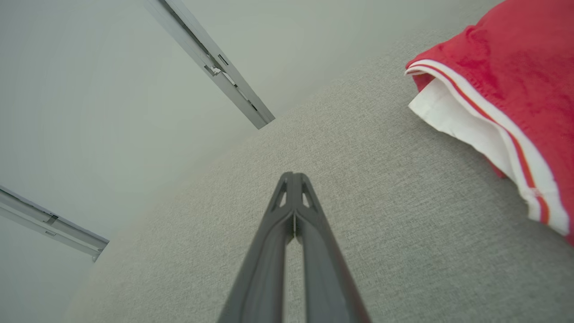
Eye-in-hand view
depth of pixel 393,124 Measured from the camera, pixel 393,124 is 22.7 centimeters away.
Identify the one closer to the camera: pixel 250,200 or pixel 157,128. When pixel 250,200 and pixel 157,128 are compared by distance to the camera, the closer is pixel 250,200.
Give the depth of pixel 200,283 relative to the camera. The depth of pixel 200,283 is 25.0 centimeters.
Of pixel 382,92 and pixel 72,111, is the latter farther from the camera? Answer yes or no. yes
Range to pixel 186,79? The z-distance from the camera to pixel 186,79 is 65.3 centimeters.
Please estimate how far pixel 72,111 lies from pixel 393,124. The vector from pixel 72,111 to pixel 393,124 has a length of 90.2 centimeters.
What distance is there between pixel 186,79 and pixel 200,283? Pixel 186,79 and pixel 200,283 are 58.7 centimeters apart.
